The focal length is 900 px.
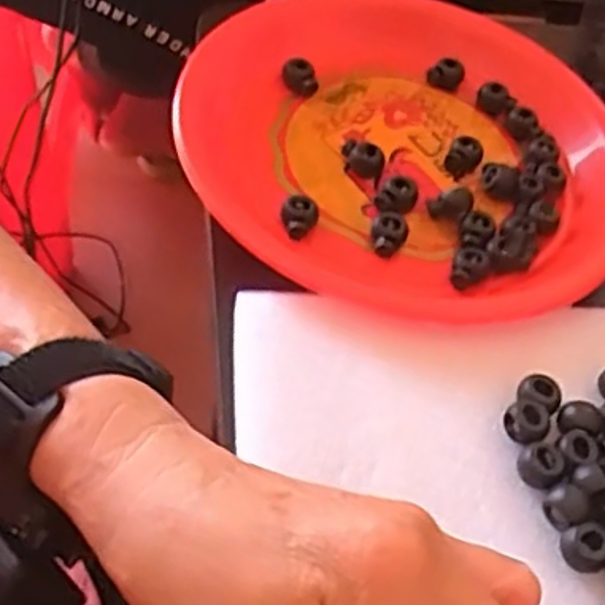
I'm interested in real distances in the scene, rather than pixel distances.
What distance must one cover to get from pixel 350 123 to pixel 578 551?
245mm

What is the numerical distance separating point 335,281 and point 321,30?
0.18m

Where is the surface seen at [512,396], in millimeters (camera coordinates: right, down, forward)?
(85, 38, 364)

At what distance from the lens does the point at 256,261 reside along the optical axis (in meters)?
0.38

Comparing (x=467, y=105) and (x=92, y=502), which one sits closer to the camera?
(x=92, y=502)

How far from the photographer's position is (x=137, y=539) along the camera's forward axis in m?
0.25

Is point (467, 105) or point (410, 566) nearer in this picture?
point (410, 566)

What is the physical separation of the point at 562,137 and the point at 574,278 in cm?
10.7

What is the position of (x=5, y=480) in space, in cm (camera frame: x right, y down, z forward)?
(-9.4, 5.6, 29.1)

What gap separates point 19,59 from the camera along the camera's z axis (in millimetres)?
1008

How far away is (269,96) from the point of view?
0.47m

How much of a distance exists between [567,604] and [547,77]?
0.956 ft

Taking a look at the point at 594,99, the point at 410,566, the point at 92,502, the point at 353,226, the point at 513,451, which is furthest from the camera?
the point at 594,99

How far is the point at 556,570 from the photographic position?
331 mm

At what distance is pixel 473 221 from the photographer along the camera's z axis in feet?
1.39

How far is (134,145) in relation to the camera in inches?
53.87

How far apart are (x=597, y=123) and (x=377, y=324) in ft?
0.65

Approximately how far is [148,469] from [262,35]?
0.942 ft

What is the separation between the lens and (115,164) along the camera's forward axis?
1381mm

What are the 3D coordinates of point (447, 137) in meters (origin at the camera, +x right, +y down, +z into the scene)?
(0.077, -0.088, 0.473)

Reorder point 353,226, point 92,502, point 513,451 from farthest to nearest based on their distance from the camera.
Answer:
point 353,226
point 513,451
point 92,502

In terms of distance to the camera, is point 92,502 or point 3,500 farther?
point 3,500

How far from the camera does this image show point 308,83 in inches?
18.70
